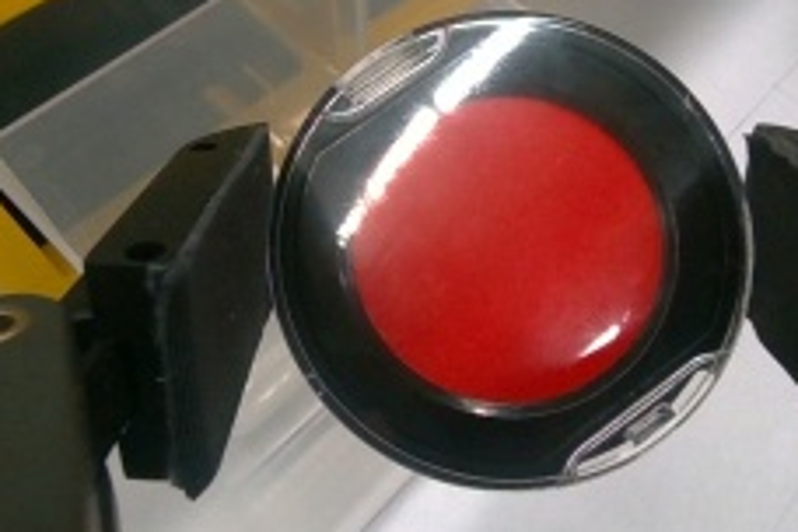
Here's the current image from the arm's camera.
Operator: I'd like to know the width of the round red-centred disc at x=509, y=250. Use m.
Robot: 0.037 m
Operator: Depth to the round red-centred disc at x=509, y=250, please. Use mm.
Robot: 90 mm
